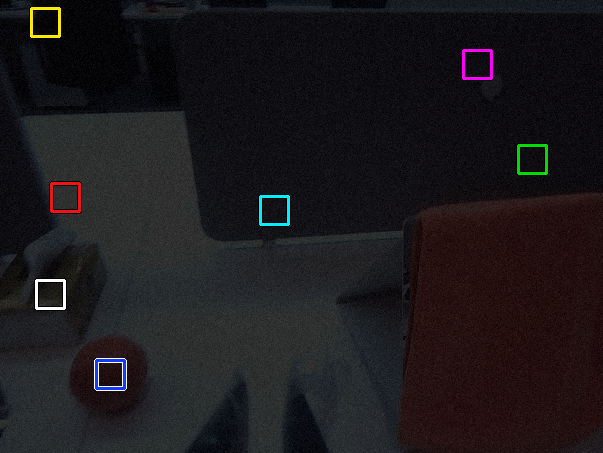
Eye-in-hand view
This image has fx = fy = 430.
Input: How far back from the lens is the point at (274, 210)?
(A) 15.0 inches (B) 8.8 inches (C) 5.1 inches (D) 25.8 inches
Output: D
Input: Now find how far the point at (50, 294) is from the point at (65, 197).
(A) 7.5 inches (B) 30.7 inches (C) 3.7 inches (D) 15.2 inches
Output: D
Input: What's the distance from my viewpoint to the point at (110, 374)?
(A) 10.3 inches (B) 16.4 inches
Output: B
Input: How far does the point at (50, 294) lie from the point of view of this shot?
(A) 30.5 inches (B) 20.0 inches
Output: B
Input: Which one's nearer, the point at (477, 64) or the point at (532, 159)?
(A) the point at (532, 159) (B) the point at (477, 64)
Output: B
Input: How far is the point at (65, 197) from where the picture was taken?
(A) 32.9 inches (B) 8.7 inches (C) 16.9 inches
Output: A
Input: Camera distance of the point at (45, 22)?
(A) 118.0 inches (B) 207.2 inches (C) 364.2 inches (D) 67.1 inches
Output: A
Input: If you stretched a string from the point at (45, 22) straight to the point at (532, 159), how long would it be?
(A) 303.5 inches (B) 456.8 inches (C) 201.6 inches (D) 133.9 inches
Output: D
